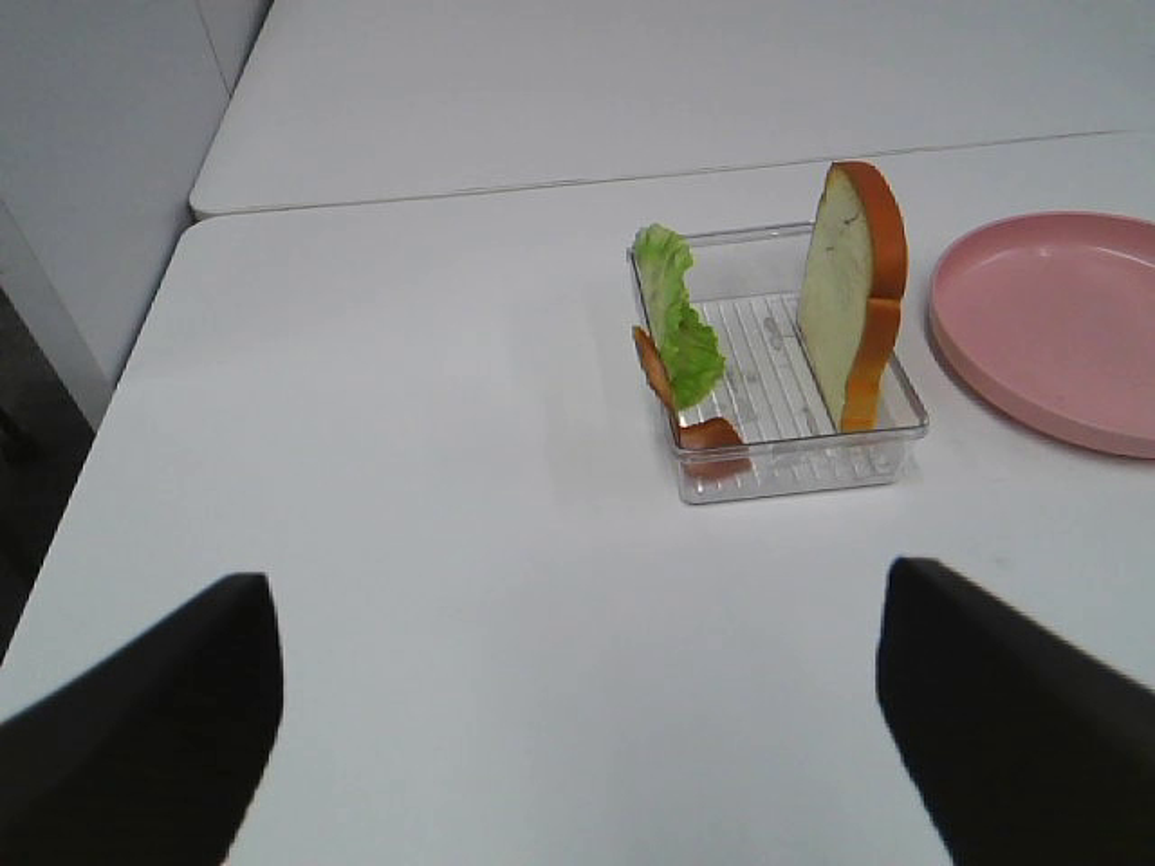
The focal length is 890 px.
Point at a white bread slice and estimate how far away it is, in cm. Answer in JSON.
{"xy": [856, 260], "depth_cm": 46.3}
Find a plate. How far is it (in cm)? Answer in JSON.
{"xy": [1040, 296], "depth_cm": 59.0}
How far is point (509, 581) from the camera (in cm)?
46.2
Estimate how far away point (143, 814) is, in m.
0.09
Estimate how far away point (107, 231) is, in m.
0.60
